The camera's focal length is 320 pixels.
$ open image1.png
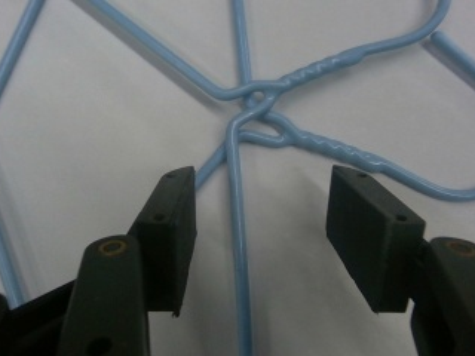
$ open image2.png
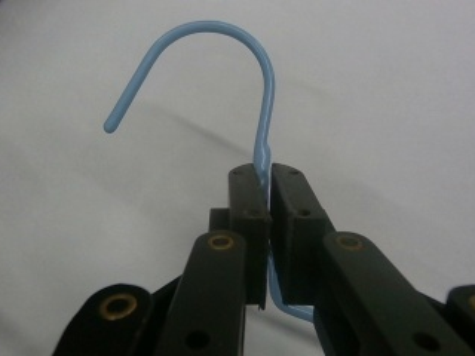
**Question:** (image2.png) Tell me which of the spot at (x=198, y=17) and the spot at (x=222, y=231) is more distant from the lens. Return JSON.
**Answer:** {"result": "spot at (x=198, y=17)"}

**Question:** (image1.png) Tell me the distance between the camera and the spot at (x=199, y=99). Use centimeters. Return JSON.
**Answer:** {"result_cm": 12.7}

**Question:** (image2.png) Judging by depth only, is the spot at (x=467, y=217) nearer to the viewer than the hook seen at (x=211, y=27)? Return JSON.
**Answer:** {"result": true}

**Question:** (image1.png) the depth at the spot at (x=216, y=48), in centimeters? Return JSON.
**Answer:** {"result_cm": 13.0}

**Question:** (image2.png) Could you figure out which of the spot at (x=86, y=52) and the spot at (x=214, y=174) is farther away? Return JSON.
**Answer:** {"result": "spot at (x=86, y=52)"}

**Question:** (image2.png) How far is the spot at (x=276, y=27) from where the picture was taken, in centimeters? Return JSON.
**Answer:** {"result_cm": 19.7}

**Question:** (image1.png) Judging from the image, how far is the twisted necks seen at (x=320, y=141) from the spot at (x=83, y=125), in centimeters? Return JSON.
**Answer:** {"result_cm": 9.2}

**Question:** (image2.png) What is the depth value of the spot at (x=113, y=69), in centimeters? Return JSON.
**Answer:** {"result_cm": 18.9}

